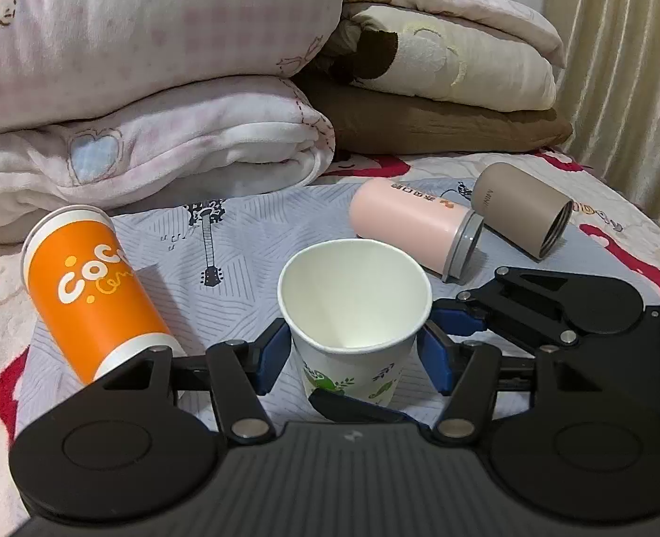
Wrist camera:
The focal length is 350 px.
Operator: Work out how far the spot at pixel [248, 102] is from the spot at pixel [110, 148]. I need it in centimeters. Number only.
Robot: 15.0
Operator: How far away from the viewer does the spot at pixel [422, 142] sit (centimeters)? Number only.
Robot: 54.3
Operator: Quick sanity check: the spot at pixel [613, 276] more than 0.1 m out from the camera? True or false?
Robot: True
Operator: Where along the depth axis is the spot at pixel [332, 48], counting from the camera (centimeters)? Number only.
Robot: 46.3
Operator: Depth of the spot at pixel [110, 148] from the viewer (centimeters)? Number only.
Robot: 28.3
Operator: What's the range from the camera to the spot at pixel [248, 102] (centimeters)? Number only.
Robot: 32.2
